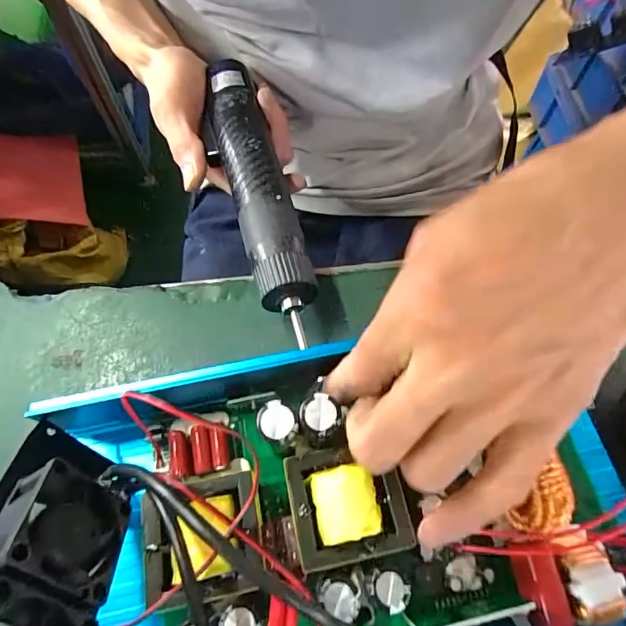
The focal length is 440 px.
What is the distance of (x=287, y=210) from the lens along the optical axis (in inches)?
9.96

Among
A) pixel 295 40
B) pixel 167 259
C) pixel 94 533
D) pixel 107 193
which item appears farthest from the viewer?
pixel 167 259

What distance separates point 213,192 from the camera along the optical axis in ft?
1.43

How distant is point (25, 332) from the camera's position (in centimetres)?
26.1

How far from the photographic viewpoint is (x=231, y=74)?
11.72 inches

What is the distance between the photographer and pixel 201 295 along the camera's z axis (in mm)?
271

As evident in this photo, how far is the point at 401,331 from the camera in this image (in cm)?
14.6

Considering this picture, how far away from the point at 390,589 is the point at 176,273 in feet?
3.69

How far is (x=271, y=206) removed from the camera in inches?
9.76

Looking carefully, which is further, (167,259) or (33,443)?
(167,259)

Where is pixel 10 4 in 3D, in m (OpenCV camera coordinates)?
(-0.583, -0.595, 0.838)

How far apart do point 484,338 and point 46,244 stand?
3.693 ft

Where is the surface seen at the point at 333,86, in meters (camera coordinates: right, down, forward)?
(0.016, -0.185, 0.356)

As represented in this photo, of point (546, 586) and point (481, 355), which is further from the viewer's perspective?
point (546, 586)

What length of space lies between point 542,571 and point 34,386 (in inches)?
10.43

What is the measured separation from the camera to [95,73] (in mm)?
882

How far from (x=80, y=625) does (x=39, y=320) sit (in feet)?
0.60

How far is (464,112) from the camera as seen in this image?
1.301 feet

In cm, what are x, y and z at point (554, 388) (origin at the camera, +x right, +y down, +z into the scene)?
(7.6, 2.4, 13.7)

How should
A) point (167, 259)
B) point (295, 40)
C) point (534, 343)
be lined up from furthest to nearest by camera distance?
point (167, 259) > point (295, 40) > point (534, 343)

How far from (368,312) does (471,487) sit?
15.1 centimetres

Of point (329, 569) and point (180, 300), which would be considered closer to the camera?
point (329, 569)

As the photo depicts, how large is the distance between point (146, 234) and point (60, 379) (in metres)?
0.97
